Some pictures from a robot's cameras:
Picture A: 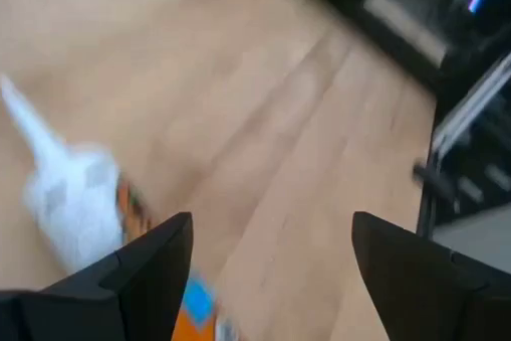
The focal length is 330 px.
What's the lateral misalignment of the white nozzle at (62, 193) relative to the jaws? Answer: 3.9 inches to the left
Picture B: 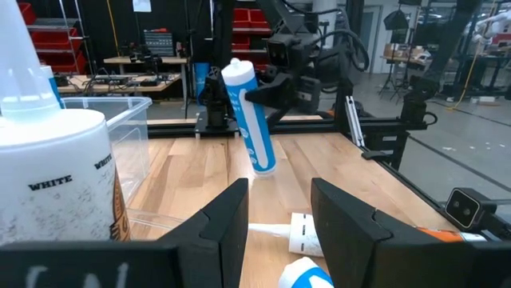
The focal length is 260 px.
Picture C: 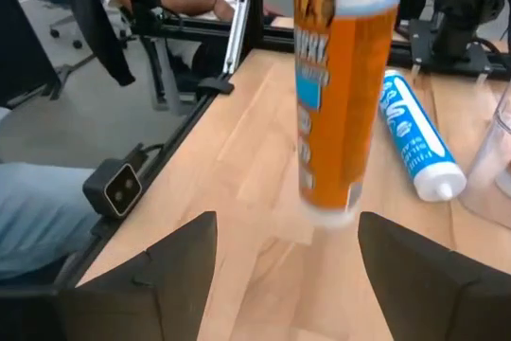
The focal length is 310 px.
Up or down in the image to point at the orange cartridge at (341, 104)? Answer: up
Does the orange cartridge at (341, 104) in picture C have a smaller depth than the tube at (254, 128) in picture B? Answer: yes
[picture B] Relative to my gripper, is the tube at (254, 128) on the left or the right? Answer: left
